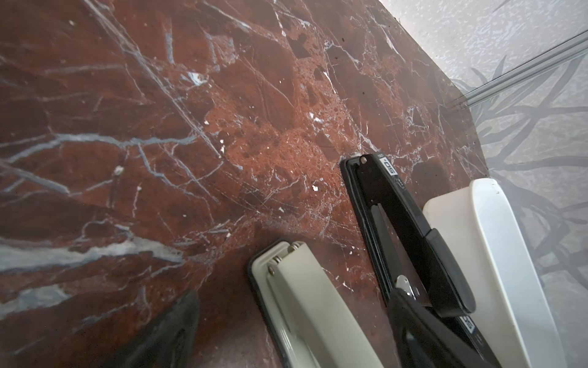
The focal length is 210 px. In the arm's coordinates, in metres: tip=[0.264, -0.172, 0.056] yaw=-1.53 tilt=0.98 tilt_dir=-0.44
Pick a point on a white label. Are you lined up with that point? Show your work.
White label: pixel (384, 161)
Going straight down, the gripper lands at: (247, 293)
Gap right in the picture ≈ 0.114 m
Gap up in the picture ≈ 0.101 m
Picture right, in the arm's axes = (cos(yaw), sin(yaw)) = (cos(-1.53), sin(-1.53)) = (0.041, -0.999)
Picture up, in the arm's axes = (-sin(yaw), cos(yaw)) = (0.999, 0.041)
Move = gap right × picture right + gap up × picture up = 0.114 × (0.041, -0.999) + 0.101 × (0.999, 0.041) = (0.106, -0.110) m
Goal = tip + move = (0.264, -0.172) + (0.106, -0.110) = (0.370, -0.282) m
Distance to move = √(0.106² + (-0.110)²) = 0.153 m
Lined up (within 0.02 m)? 0.153 ≥ 0.02, so no
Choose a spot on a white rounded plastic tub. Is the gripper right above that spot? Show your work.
White rounded plastic tub: pixel (470, 213)
Going straight down, the gripper lands at: (247, 293)
Gap right in the picture ≈ 0.226 m
Gap up in the picture ≈ 0.063 m
Picture right, in the arm's axes = (cos(yaw), sin(yaw)) = (cos(-1.53), sin(-1.53)) = (0.041, -0.999)
Picture up, in the arm's axes = (-sin(yaw), cos(yaw)) = (0.999, 0.041)
Move = gap right × picture right + gap up × picture up = 0.226 × (0.041, -0.999) + 0.063 × (0.999, 0.041) = (0.072, -0.223) m
Goal = tip + move = (0.264, -0.172) + (0.072, -0.223) = (0.336, -0.395) m
Distance to move = √(0.072² + (-0.223)²) = 0.234 m
Lined up (within 0.02 m)? 0.234 ≥ 0.02, so no
